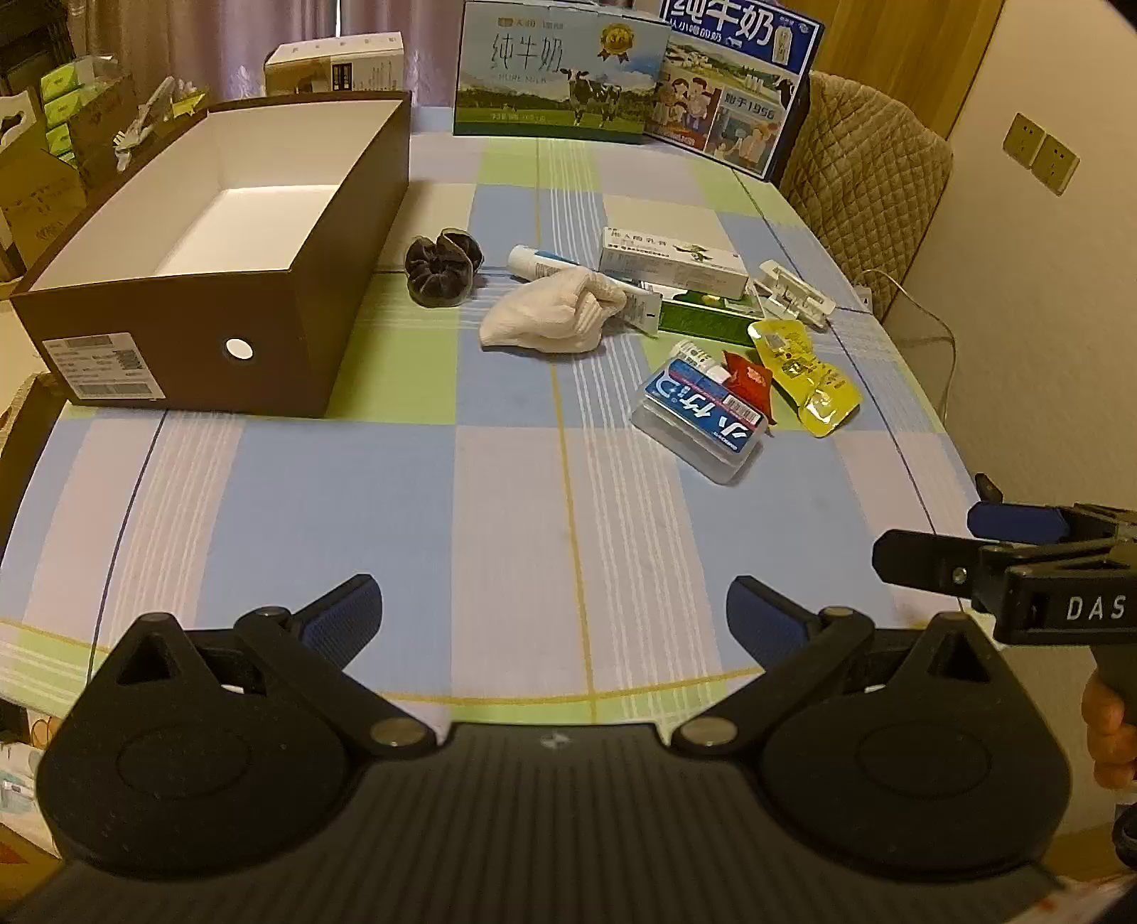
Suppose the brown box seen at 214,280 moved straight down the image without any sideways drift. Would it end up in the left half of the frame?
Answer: yes
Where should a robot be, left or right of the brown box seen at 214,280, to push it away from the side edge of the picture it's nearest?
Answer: left
